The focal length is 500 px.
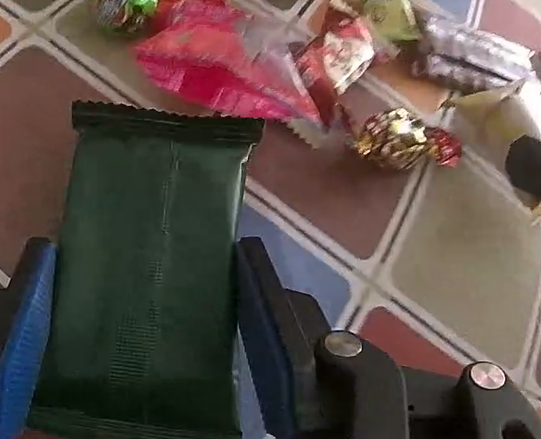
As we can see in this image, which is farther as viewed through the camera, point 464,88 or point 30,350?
point 464,88

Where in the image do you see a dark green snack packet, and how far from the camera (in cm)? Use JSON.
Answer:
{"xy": [158, 214], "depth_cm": 12.0}

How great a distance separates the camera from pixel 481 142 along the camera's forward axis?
0.194 metres

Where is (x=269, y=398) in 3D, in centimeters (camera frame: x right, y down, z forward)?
(0.1, 3.2, 8.7)

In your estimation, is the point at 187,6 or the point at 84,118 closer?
the point at 84,118

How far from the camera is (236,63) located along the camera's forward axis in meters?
0.138

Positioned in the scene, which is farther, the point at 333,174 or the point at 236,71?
the point at 333,174

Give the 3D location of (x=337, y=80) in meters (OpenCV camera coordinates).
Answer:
(0.025, -0.048, 0.171)

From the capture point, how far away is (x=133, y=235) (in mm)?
117

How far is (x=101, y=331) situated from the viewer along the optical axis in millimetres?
106

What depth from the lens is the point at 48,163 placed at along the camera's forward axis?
14.7cm

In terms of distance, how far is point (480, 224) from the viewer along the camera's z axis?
0.191 metres

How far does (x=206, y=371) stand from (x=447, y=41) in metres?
0.184

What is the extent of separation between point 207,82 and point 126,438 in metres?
0.096

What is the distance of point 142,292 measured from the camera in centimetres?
11.2

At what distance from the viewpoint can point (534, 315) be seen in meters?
0.183

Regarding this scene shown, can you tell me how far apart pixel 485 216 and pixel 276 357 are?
14.0 cm

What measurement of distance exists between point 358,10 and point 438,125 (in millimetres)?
65
